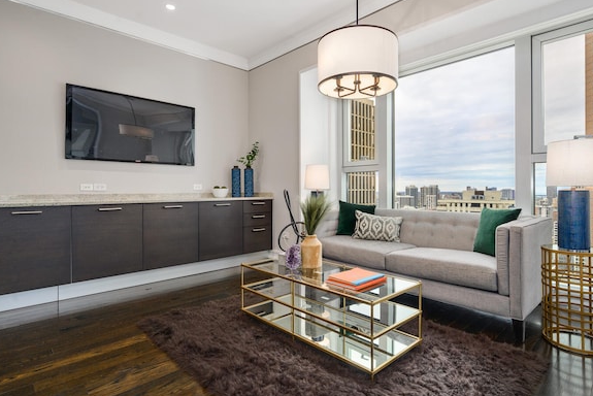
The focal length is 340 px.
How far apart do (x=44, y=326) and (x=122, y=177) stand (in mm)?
1639

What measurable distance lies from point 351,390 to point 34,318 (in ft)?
8.29

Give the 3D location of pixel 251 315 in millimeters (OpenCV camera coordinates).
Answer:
(-342, 881, 2547)

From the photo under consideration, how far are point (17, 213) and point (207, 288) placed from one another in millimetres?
1685

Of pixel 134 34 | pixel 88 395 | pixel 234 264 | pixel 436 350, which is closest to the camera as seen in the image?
pixel 88 395

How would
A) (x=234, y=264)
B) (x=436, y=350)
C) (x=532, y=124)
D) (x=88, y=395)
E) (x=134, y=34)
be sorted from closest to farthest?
1. (x=88, y=395)
2. (x=436, y=350)
3. (x=532, y=124)
4. (x=134, y=34)
5. (x=234, y=264)

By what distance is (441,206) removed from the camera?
143 inches

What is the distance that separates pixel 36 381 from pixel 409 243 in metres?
2.97

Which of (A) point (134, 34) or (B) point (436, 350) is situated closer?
(B) point (436, 350)

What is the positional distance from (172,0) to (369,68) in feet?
7.81

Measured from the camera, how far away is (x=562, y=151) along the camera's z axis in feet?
7.00

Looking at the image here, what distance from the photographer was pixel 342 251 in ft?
10.6

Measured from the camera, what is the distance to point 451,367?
181 cm

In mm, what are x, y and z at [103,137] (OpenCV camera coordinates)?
(-1985, -623, 3463)

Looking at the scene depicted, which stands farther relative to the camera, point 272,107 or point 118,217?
point 272,107

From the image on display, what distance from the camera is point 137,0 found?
323 centimetres

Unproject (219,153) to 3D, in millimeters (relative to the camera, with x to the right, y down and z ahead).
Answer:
(-1026, -598, 4451)

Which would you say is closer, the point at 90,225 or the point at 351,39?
the point at 351,39

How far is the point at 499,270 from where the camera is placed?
7.36 feet

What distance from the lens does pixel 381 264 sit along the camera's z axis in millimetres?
2905

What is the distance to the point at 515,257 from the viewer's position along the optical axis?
2162 millimetres

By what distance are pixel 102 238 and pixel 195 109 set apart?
193cm

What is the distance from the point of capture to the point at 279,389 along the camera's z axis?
163 cm
